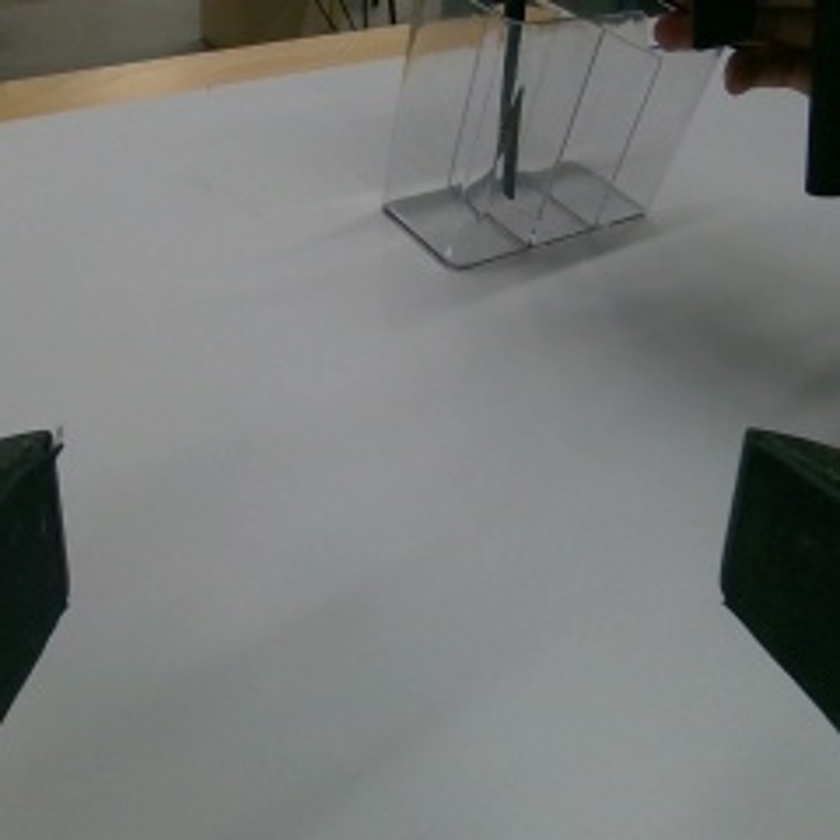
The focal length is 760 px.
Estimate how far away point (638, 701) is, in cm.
19.5
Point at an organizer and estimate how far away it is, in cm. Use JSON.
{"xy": [530, 166], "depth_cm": 30.3}
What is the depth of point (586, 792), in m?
0.18
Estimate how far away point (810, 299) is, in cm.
33.5
